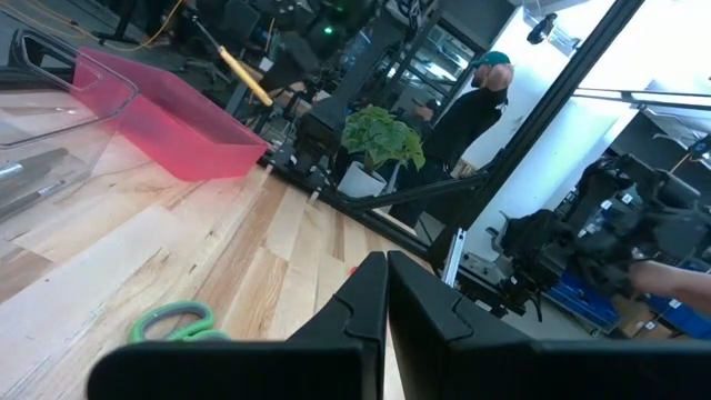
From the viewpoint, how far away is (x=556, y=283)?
84.7 centimetres

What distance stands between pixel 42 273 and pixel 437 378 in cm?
32.3

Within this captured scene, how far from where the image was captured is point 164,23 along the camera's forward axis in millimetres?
3666

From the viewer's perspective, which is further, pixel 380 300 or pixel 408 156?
pixel 408 156

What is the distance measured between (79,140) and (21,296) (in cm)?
15.6

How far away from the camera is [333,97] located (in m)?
0.731

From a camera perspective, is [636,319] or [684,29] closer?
[684,29]

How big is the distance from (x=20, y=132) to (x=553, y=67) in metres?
4.263

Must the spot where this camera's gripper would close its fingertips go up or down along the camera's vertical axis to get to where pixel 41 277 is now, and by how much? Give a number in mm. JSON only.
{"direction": "down", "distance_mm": 36}

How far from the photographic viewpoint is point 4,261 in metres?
0.258

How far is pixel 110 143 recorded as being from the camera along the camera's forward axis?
480mm

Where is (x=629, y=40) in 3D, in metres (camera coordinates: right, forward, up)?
(2.422, 3.180, 1.450)

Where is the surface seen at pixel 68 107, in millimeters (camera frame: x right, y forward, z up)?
(-400, 491, 132)

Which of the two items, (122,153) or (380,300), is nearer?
(380,300)

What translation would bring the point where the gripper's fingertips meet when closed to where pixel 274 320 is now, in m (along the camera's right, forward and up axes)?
(-0.096, 0.259, -0.102)

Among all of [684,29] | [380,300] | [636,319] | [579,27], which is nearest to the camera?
[380,300]

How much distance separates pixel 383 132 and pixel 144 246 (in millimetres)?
538

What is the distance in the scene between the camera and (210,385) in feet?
0.116

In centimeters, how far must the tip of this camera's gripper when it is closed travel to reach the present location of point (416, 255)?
72.3

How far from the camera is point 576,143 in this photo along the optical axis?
355.4cm

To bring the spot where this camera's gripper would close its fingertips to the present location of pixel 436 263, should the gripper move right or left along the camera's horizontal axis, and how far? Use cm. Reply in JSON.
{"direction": "right", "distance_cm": 16.6}

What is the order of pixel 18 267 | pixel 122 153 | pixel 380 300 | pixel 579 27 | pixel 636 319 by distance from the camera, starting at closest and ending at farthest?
pixel 380 300 < pixel 18 267 < pixel 122 153 < pixel 579 27 < pixel 636 319

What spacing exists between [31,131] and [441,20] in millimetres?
4509

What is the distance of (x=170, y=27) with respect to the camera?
3.692 m

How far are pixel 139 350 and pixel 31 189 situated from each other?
1.320 ft

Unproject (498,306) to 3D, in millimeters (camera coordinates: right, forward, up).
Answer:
(338, 867, -250)

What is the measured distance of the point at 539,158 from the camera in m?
3.605
